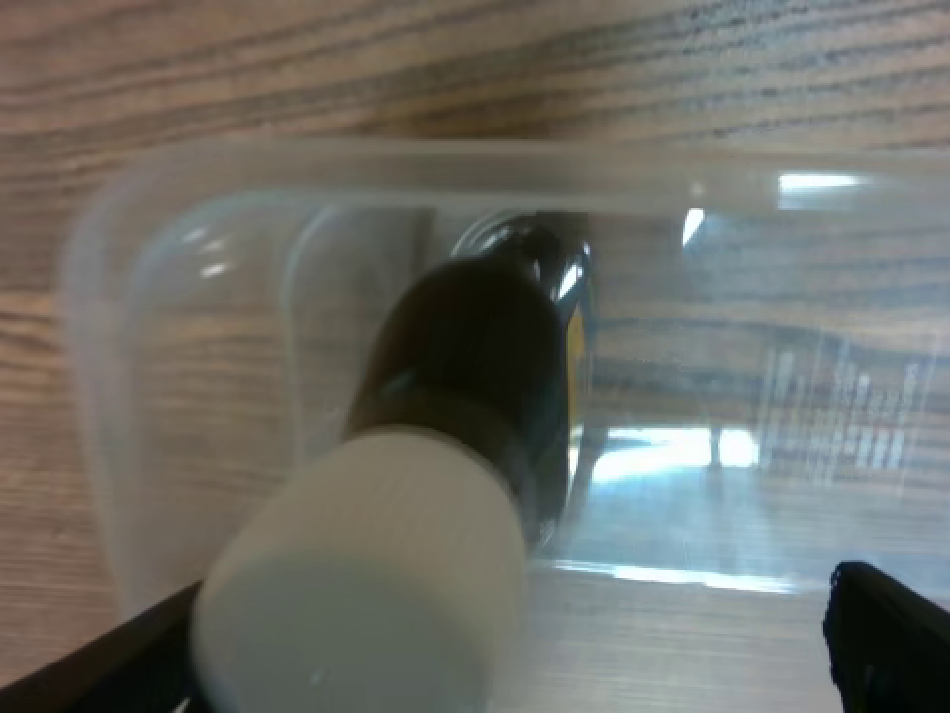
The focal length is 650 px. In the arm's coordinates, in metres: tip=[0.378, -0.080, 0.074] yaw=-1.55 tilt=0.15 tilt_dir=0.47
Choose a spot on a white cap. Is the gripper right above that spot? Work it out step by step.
White cap: pixel (365, 591)
Where the gripper would land: (576, 390)
Gap right in the picture ~ -0.015 m
Gap up in the picture ~ 0.023 m (measured parallel to the ground, though from here the point appears below the landing spot)
Picture right, in the arm's axes = (cos(yaw), sin(yaw)) = (cos(-1.55), sin(-1.55)) = (0.021, -1.000)
Picture up, in the arm's axes = (-sin(yaw), cos(yaw)) = (1.000, 0.021)
Move = gap right * picture right + gap up * picture up = -0.015 * (0.021, -1.000) + 0.023 * (1.000, 0.021) = (0.023, 0.015) m
Target = tip + move = (0.378, -0.080) + (0.023, 0.015) = (0.401, -0.065) m
Distance to move = sqrt(0.023**2 + 0.015**2) = 0.027 m
Lined up (within 0.02 m)? 0.027 >= 0.02, so no
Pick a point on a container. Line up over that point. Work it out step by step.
Container: pixel (887, 395)
Where the gripper would land: (576, 390)
Gap right in the picture ~ 0.081 m
Gap up in the picture ~ 0.001 m
Picture right, in the arm's axes = (cos(yaw), sin(yaw)) = (cos(-1.55), sin(-1.55)) = (0.021, -1.000)
Picture up, in the arm's axes = (-sin(yaw), cos(yaw)) = (1.000, 0.021)
Move = gap right * picture right + gap up * picture up = 0.081 * (0.021, -1.000) + 0.001 * (1.000, 0.021) = (0.003, -0.081) m
Target = tip + move = (0.378, -0.080) + (0.003, -0.081) = (0.381, -0.161) m
Distance to move = sqrt(0.003**2 + (-0.081)**2) = 0.081 m
Already lined up (within 0.02 m)? 0.081 >= 0.02, so no
